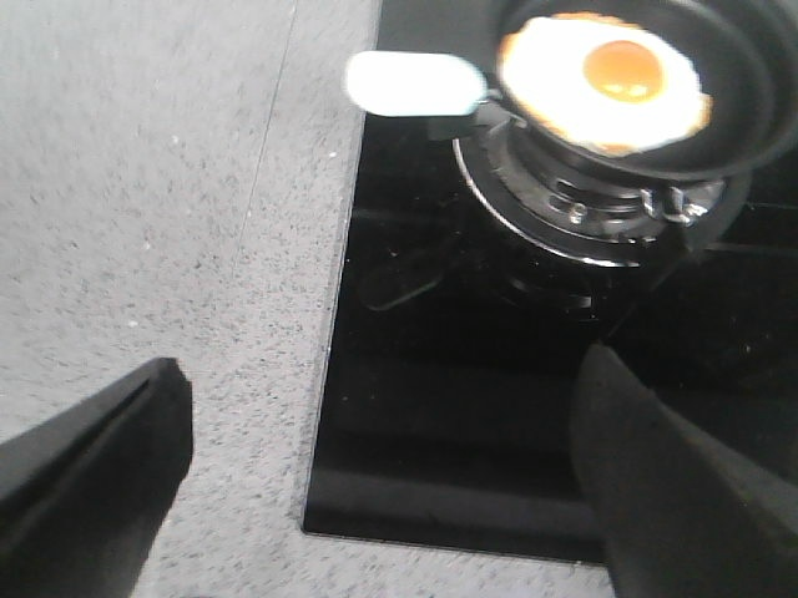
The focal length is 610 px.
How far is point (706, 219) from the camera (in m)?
0.354
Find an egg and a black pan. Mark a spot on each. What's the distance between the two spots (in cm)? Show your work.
Egg: at (602, 81), depth ≈ 31.4 cm
Black pan: at (741, 42), depth ≈ 33.7 cm
Gap across the image ≈ 8.7 cm
Depth gap = 33.7 - 31.4 = 2.3 cm
Total distance = √(gap across the image² + depth gap²) = √(8.7² + 2.3²) = 9.0 cm
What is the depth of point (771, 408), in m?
0.314
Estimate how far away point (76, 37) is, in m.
0.421
